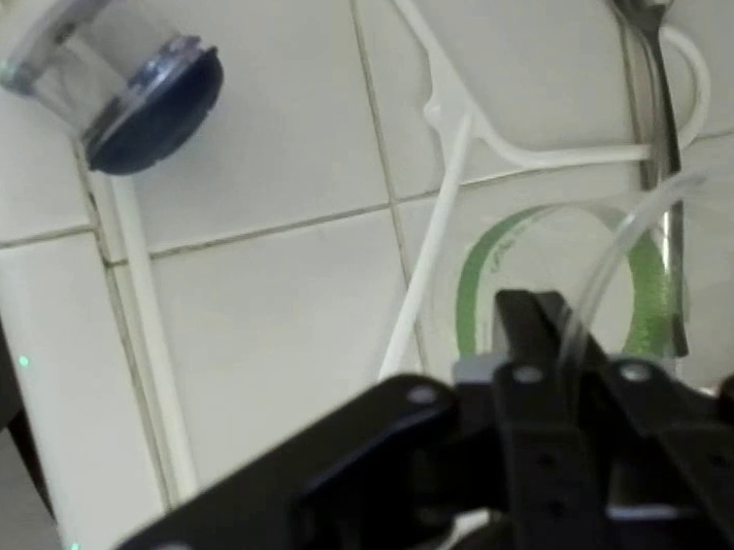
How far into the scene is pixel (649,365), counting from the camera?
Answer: Looks like 12.8 centimeters.
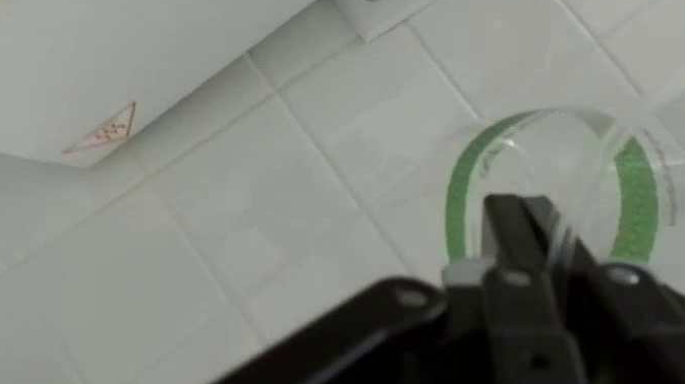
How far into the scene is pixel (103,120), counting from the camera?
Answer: Looks like 48.3 centimeters.
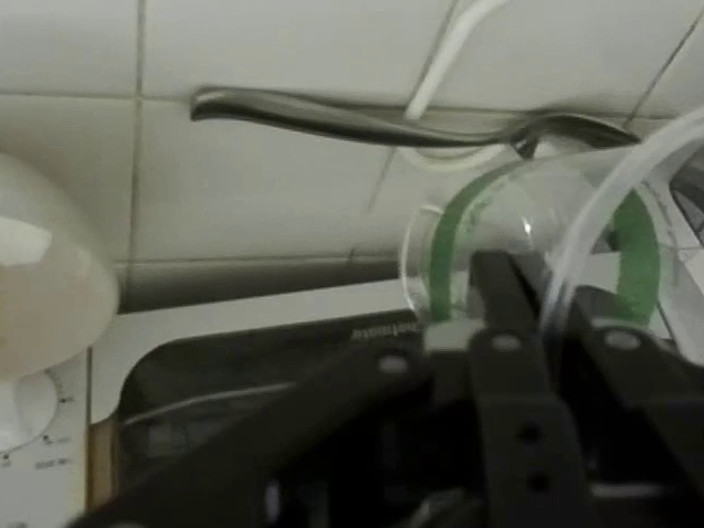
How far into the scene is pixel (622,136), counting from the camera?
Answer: Looks like 36.4 centimeters.
